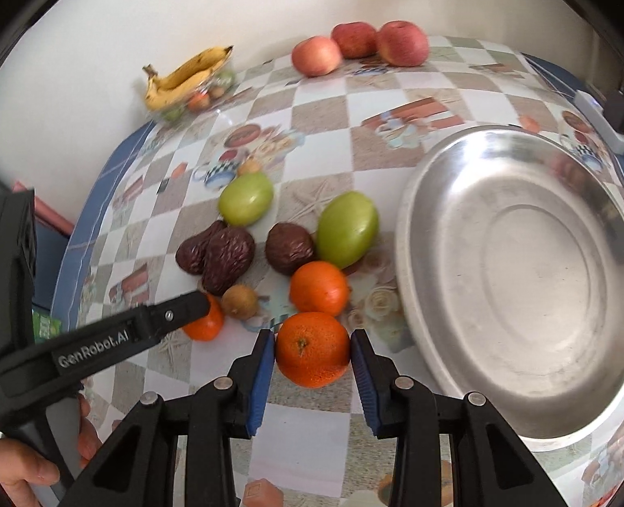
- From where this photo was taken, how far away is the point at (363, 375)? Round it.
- around 9 centimetres
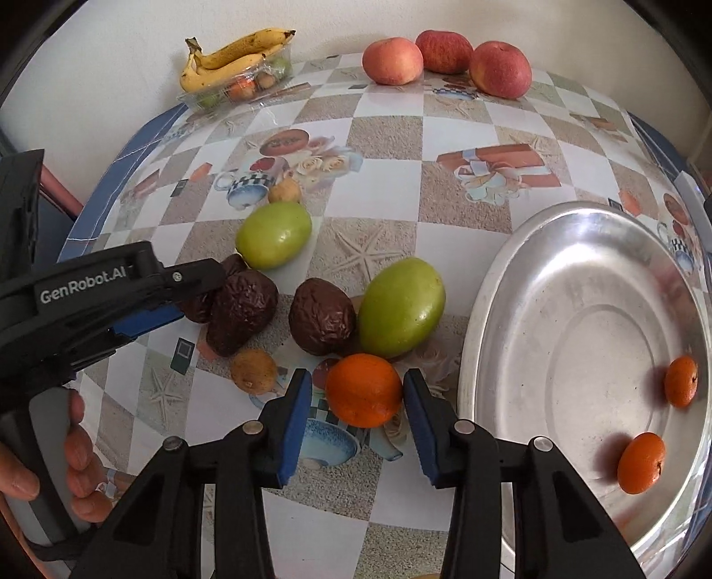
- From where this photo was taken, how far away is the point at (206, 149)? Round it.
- around 25 centimetres
